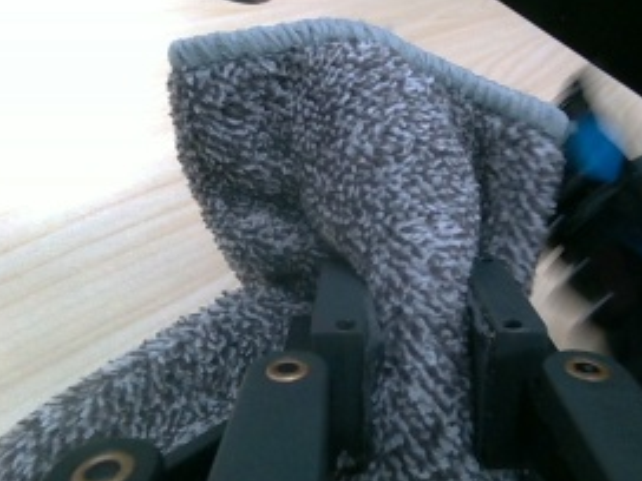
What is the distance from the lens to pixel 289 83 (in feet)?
0.323

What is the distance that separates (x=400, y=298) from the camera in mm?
84

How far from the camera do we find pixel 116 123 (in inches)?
9.81

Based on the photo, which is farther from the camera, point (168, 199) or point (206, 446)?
point (168, 199)

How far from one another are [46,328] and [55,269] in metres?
0.024

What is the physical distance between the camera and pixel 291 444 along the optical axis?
58 mm

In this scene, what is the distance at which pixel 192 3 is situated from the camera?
33.1 cm

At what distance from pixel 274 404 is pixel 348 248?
0.037 m

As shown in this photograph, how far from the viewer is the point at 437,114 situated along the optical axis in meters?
0.095

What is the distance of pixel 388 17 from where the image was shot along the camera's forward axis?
392 millimetres

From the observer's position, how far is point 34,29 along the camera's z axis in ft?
0.910

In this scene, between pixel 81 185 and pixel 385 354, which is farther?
pixel 81 185

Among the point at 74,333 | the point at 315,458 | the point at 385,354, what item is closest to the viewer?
the point at 315,458

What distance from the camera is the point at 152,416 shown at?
9.7 cm

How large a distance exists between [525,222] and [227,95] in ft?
0.206

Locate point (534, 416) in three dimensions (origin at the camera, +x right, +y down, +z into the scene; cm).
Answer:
(3.1, 2.5, 7.1)

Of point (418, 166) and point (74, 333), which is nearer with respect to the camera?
point (418, 166)

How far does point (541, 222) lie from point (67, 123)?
219 mm

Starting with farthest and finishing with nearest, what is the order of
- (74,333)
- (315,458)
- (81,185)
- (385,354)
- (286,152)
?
(81,185)
(74,333)
(286,152)
(385,354)
(315,458)

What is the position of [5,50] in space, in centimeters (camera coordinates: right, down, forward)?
(-15.2, -9.2, 26.2)

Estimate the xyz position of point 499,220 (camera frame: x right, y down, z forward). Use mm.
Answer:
(36, -4, 100)

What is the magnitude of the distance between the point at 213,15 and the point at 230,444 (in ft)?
1.052

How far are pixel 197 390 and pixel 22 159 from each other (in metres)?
0.170
